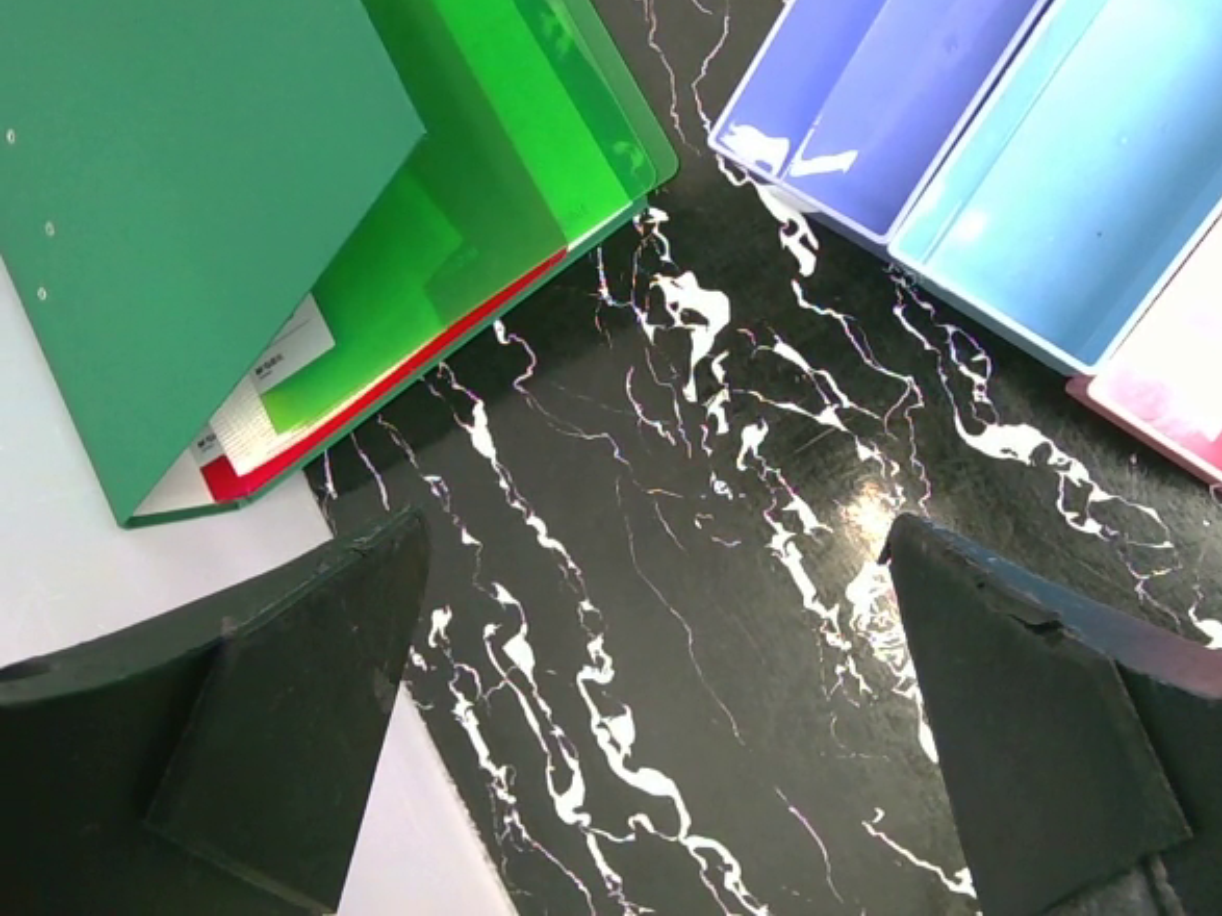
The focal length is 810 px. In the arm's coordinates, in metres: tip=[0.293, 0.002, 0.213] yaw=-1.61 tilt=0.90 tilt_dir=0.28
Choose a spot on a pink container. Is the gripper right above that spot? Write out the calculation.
Pink container: at (1218, 375)
Going straight down, the gripper lands at: (839, 462)
Gap right in the picture ≈ 0.135 m
Gap up in the picture ≈ 0.036 m
Picture right, in the arm's axes = (cos(yaw), sin(yaw)) = (cos(-1.61), sin(-1.61)) = (-0.039, -0.999)
Picture up, in the arm's axes = (-sin(yaw), cos(yaw)) = (0.999, -0.039)
Move = gap right × picture right + gap up × picture up = 0.135 × (-0.039, -0.999) + 0.036 × (0.999, -0.039) = (0.031, -0.136) m
Goal = tip + move = (0.293, 0.002) + (0.031, -0.136) = (0.324, -0.134) m
Length of the move = √(0.031² + (-0.136)²) = 0.139 m
Lined up (within 0.02 m)? 0.139 ≥ 0.02, so no
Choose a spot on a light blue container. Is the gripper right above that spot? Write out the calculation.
Light blue container: at (1177, 51)
Going straight down, the gripper lands at: (839, 462)
Gap right in the picture ≈ 0.118 m
Gap up in the picture ≈ 0.153 m
Picture right, in the arm's axes = (cos(yaw), sin(yaw)) = (cos(-1.61), sin(-1.61)) = (-0.039, -0.999)
Picture up, in the arm's axes = (-sin(yaw), cos(yaw)) = (0.999, -0.039)
Move = gap right × picture right + gap up × picture up = 0.118 × (-0.039, -0.999) + 0.153 × (0.999, -0.039) = (0.148, -0.124) m
Goal = tip + move = (0.293, 0.002) + (0.148, -0.124) = (0.441, -0.122) m
Length of the move = √(0.148² + (-0.124)²) = 0.193 m
Lined up (within 0.02 m)? 0.193 ≥ 0.02, so no
